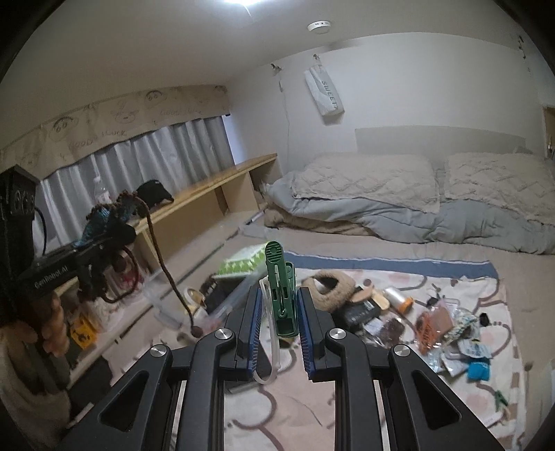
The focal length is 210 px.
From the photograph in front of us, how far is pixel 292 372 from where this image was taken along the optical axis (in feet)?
1.357

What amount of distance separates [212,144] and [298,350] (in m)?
1.331

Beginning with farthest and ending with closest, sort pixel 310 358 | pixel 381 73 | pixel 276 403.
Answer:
pixel 381 73 → pixel 276 403 → pixel 310 358

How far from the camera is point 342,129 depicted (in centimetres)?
111.2

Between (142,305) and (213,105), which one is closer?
(142,305)

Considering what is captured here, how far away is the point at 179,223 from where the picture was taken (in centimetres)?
109.7

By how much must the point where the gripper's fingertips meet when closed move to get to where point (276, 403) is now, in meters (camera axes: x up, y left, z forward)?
(-0.300, 0.006, 0.219)

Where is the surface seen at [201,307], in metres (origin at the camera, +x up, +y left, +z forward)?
(-0.173, 0.195, 0.501)

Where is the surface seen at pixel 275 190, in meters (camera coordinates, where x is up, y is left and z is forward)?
(0.227, 0.017, 0.995)

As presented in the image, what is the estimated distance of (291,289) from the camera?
0.384ft

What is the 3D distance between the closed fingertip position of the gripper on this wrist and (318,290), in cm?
42.3

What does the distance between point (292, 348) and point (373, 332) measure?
19.7 centimetres

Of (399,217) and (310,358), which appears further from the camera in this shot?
(399,217)

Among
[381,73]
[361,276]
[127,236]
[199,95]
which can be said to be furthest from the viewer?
[199,95]

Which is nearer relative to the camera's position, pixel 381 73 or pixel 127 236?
pixel 127 236

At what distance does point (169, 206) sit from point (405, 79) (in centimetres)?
133.9

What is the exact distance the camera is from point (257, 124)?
4.418 feet

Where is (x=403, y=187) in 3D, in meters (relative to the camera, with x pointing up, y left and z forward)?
(0.206, -0.499, 0.739)

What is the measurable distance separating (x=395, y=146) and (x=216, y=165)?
113.0 cm

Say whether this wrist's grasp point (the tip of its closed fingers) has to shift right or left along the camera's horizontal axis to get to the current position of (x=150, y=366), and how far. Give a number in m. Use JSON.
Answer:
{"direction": "left", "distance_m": 0.043}

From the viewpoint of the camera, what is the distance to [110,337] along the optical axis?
559 millimetres

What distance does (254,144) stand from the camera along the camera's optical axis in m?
1.449

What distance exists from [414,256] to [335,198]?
0.415m

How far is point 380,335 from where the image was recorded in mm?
422

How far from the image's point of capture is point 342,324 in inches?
17.99

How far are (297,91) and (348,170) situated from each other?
654 millimetres

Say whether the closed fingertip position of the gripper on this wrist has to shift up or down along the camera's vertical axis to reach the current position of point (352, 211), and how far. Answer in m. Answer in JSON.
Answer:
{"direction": "up", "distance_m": 0.151}
